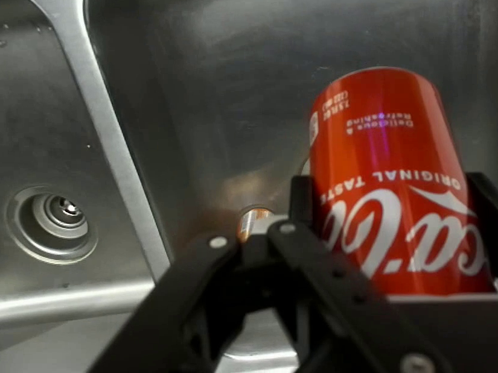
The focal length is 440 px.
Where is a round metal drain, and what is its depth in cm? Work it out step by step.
Location: (52, 232)
Opposite edges: (8, 206), (93, 248)
Size in pixels = sqrt((93 - 8)**2 + (248 - 206)**2) = 95 px
Actual size ~ 11.5 cm
Distance = focal length * actual size / size in pixels = 440 * 11.5 / 95 = 53.3 cm
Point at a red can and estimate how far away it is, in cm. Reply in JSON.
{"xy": [395, 217], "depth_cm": 12.6}
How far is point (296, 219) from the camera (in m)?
0.13
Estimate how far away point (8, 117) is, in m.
0.50
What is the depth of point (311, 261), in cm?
10.2
